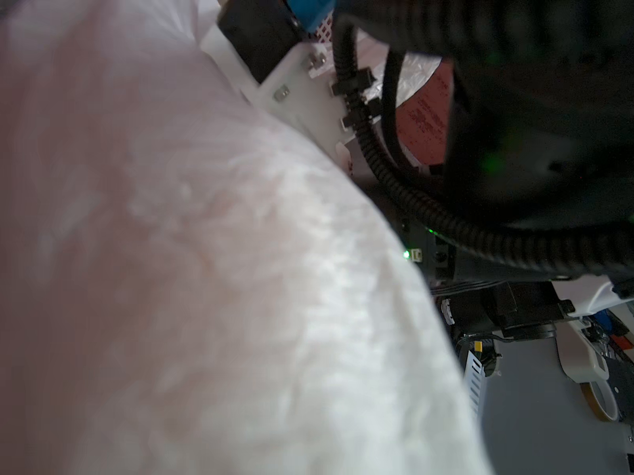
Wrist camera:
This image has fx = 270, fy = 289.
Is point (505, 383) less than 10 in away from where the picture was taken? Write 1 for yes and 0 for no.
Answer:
0
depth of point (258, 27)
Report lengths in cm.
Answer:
Its depth is about 9.9 cm.
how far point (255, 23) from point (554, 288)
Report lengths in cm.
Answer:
roughly 35.4 cm
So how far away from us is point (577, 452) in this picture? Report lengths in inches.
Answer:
Approximately 17.7 in.
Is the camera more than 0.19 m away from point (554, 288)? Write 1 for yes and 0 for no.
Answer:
1
